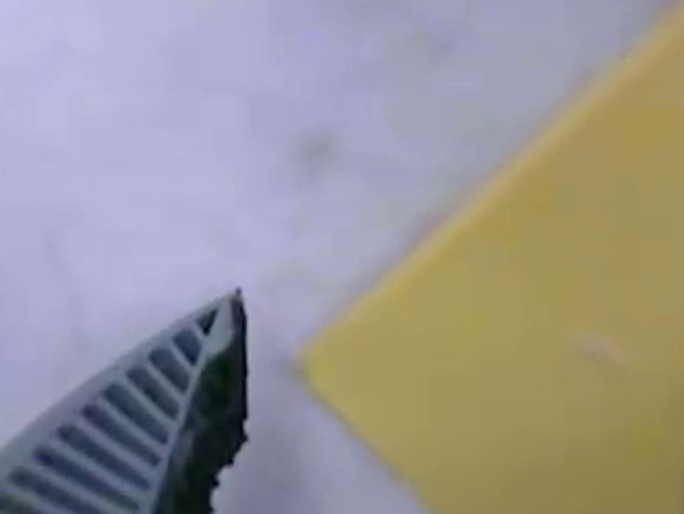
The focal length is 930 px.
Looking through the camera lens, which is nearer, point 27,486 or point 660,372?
point 27,486

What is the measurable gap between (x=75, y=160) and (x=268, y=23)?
0.107 ft

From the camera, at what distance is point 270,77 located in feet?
0.385

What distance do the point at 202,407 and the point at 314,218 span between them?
3.0 centimetres

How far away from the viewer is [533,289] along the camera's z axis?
4.74 inches

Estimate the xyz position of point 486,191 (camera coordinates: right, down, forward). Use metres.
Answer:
(0.018, -0.008, 0.118)

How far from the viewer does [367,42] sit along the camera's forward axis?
0.376 ft

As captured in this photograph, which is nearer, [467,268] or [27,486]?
[27,486]

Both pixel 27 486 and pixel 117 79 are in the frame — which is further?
pixel 117 79

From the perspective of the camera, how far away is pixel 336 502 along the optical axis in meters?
0.132

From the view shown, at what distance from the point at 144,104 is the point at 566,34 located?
0.054 meters

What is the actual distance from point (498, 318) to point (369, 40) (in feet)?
0.128

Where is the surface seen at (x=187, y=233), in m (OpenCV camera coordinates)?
(-0.021, -0.003, 0.125)

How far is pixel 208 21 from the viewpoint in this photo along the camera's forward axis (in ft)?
0.383

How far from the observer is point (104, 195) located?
125 millimetres

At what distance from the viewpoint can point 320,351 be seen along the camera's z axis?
0.416 feet

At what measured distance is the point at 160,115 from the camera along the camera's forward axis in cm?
12.1

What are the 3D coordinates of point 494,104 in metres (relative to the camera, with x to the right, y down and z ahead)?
(0.019, -0.019, 0.115)

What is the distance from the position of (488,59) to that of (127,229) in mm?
53

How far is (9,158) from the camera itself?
126mm

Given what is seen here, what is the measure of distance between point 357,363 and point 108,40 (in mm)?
54
